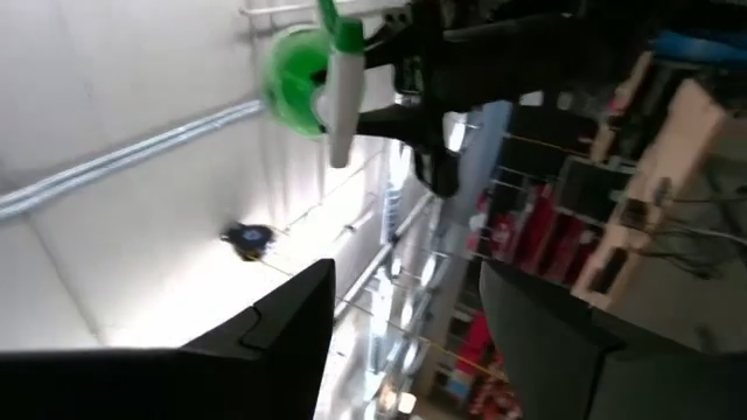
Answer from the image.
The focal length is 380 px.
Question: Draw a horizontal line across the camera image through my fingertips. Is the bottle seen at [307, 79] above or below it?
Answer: above

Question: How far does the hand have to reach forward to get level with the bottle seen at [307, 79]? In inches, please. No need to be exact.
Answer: 8

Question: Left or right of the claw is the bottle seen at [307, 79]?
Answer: left

